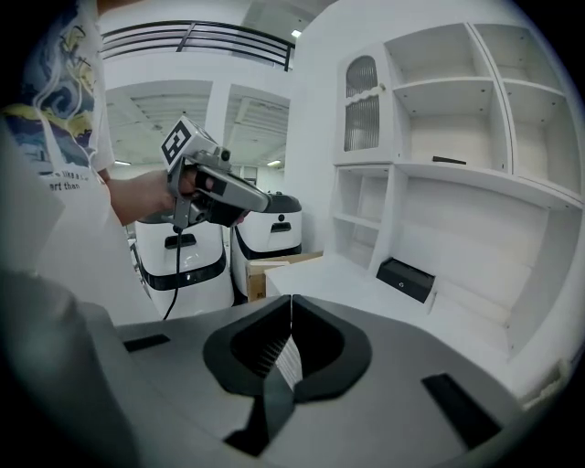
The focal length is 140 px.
Operator: I'd like the distance from the camera to the spot at <339, 229>. I need it in cm.
Robot: 72.0 cm
Operator: distance camera the spot at <323, 265>
I need it in cm.
Robot: 65.1 cm
Operator: Depth of the spot at <317, 292> from the viewer? I need it in cm.
Robot: 46.9 cm
Operator: Distance of the spot at <336, 132> from the lens? I need it in cm.
Robot: 56.4 cm
Operator: Out of the spot at <380, 218> and the spot at <299, 142>, which is closer in?
Robot: The spot at <380, 218>
Operator: Distance of the spot at <169, 189> from the lens? I need it in cm.
Robot: 14.8 cm
Operator: what's the real distance the spot at <323, 265> to the spot at <317, 292>
I need it in cm.
Robot: 19.8 cm
